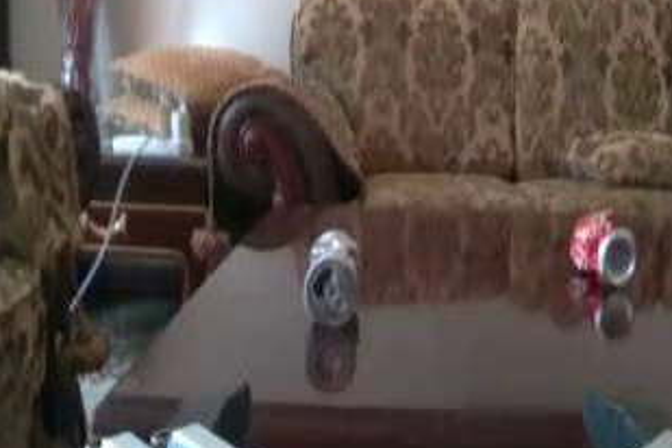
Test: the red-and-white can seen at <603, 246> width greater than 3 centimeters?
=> Yes.
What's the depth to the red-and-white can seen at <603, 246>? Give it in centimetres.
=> 88.6
